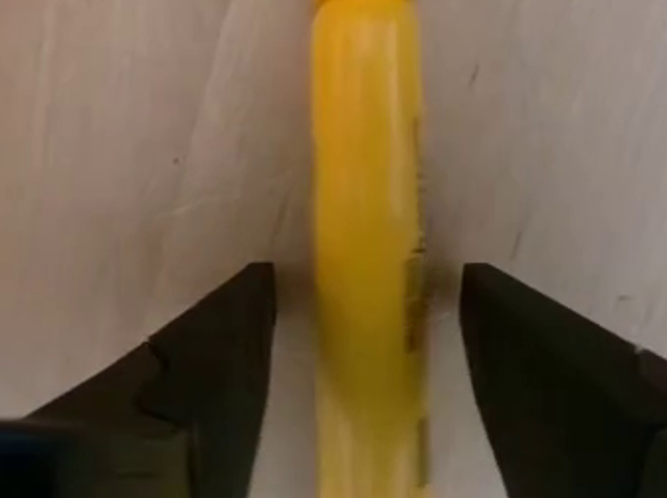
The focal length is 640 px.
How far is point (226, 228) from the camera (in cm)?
10.3
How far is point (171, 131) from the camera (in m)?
0.101
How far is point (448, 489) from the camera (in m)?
0.105
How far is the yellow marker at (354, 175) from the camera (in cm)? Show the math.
Actual size ≈ 1.6 cm
Endpoints: (310, 176), (419, 175)
Apparent size = √((419 − 310)² + (176 − 175)²) = 109 px
Distance = focal length × actual size / apparent size = 640 × 1.6 / 109 = 9.4 cm
